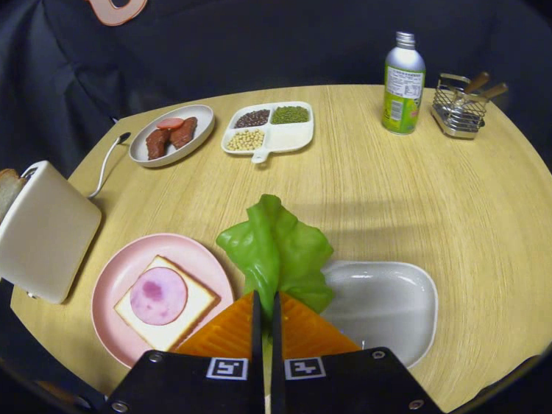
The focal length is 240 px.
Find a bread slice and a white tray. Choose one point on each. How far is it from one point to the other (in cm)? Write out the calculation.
Bread slice: at (164, 336), depth: about 19.4 cm
White tray: at (288, 137), depth: about 38.5 cm
Gap across the image: about 31.2 cm
Depth gap = 38.5 - 19.4 = 19.1 cm
Straight-line distance = sqrt(gap across the image^2 + depth gap^2) = sqrt(31.2^2 + 19.1^2) = 36.6 cm
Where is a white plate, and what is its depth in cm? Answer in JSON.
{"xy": [200, 111], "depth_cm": 52.2}
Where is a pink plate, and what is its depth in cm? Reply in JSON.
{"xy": [177, 247], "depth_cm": 27.3}
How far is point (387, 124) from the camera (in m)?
0.355
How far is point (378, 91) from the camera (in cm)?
45.7
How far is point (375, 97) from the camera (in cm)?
44.0
